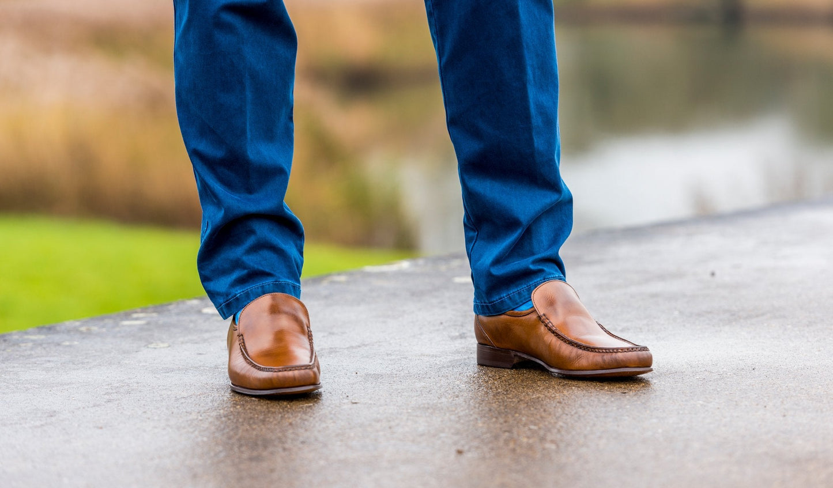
Guess how far the jean cuff near (512, 298) is from the lens.
=> about 195 cm
How far does the tan leather shoe near (557, 338) lie from the point of view of this shot?
=> about 190 cm
How much distance separates the camera from the shoe sole near (520, 357)?
=> about 196 cm
Is the separation between point (212, 268) and the camera under 80 cm? Write 1 for yes and 0 for no.
=> 0
Where along the depth axis is point (256, 146), counting from the camera?
=> about 192 cm
distance camera point (475, 171)
=> about 196 cm
